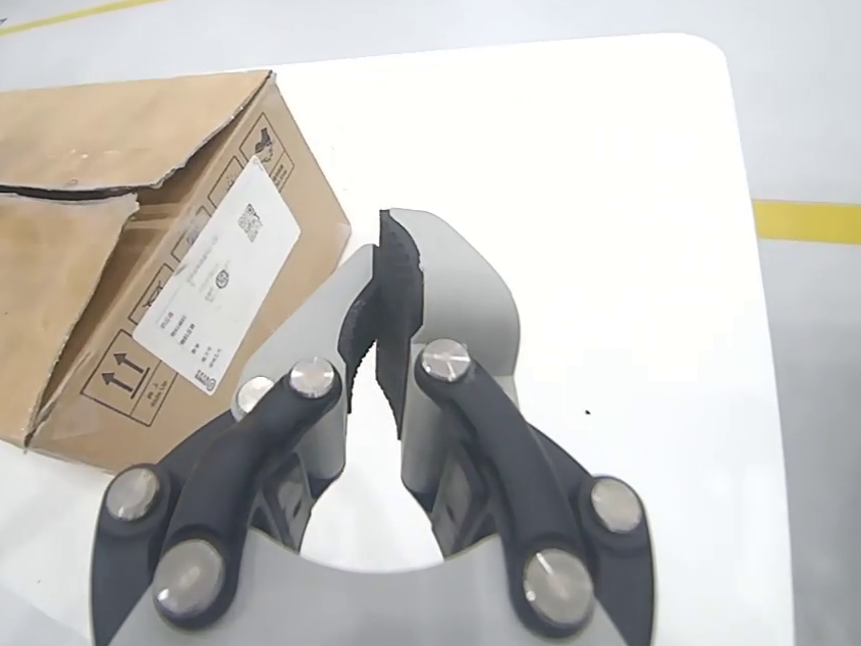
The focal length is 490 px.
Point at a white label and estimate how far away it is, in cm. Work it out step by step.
Pixel: (212, 280)
Opposite edges: (170, 365), (282, 199)
Size in the image = sqrt((282 - 170)^2 + (365 - 199)^2) = 200 px
True size: about 12.5 cm
Depth = focal length * true size / size in the image = 490 * 12.5 / 200 = 30.6 cm
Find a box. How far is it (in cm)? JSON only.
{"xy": [7, 280], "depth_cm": 25.7}
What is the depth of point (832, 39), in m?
1.18
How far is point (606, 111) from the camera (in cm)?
43.1
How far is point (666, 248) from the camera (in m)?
0.34
